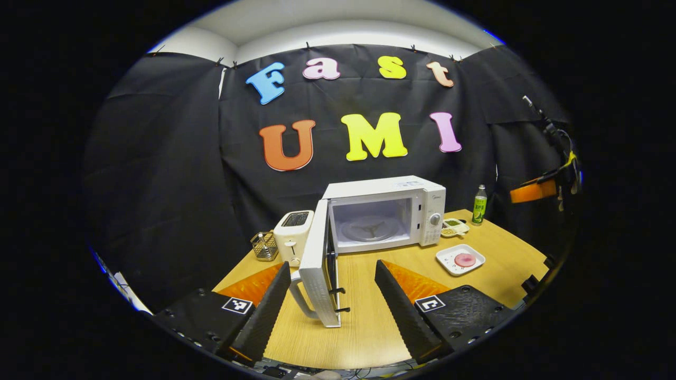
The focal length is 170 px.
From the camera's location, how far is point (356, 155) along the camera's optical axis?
920mm

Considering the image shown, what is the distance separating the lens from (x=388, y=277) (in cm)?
11.1

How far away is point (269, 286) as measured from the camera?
0.093 m

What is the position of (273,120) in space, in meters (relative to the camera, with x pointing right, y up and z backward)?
(-0.368, 0.478, -0.854)

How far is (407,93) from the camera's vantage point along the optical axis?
84.3 cm

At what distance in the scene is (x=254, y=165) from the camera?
2.866ft

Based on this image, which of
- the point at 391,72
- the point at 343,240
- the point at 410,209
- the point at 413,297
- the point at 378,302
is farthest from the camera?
the point at 391,72

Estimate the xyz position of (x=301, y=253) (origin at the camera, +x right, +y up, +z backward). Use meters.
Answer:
(-0.114, -0.228, -0.513)

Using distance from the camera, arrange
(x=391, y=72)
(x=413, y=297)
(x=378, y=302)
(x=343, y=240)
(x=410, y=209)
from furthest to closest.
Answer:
(x=391, y=72) → (x=343, y=240) → (x=410, y=209) → (x=378, y=302) → (x=413, y=297)

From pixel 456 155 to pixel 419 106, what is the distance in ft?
1.401

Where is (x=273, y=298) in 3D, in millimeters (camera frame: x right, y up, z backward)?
(-43, -82, -87)

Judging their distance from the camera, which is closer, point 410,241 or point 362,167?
point 410,241

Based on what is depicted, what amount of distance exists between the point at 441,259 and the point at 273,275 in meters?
0.557

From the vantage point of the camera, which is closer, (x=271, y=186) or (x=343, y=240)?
(x=343, y=240)

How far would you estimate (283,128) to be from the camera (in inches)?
33.93

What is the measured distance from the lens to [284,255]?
0.512m

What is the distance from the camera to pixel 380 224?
71.0cm

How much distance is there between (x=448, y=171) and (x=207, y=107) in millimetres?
1579

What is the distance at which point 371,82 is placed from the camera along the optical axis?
0.831 meters

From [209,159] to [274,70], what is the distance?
768 mm

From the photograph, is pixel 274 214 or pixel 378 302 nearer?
pixel 378 302

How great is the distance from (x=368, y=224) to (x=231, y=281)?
2.042 feet

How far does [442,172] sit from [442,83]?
2.480 feet
